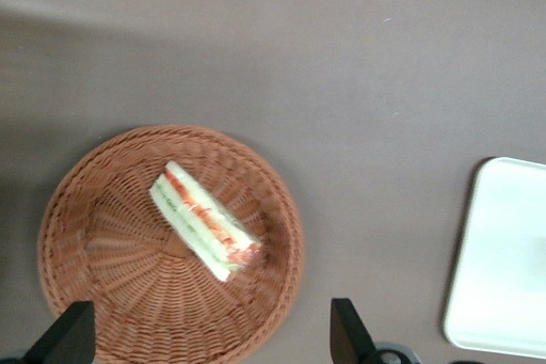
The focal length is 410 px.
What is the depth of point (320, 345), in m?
0.544
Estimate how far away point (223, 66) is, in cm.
50.6
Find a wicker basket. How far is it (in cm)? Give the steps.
Position in the image: (170, 322)
Opposite edges: (84, 157), (261, 342)
Apparent size = sqrt((261 - 84)^2 + (342 - 157)^2) = 256 px
True size ≈ 29.0 cm
Distance from the camera = focal length * true size / apparent size = 410 * 29.0 / 256 = 46.4 cm
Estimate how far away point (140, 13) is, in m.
0.492
